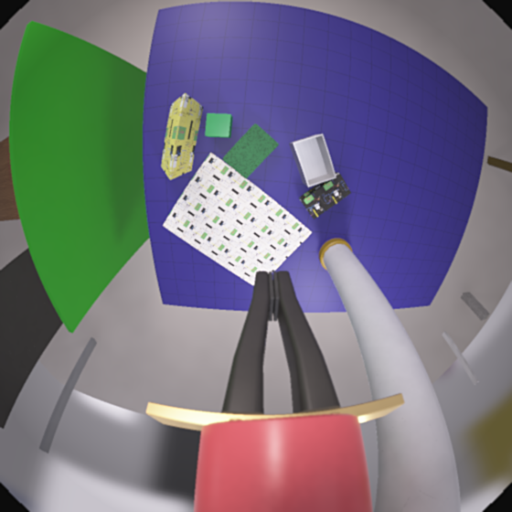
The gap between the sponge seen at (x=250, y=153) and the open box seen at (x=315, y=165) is 2.5 centimetres.
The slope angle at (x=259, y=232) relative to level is 0°.
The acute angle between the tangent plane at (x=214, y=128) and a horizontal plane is 0°.
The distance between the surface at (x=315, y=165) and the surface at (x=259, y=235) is 21.0 centimetres.
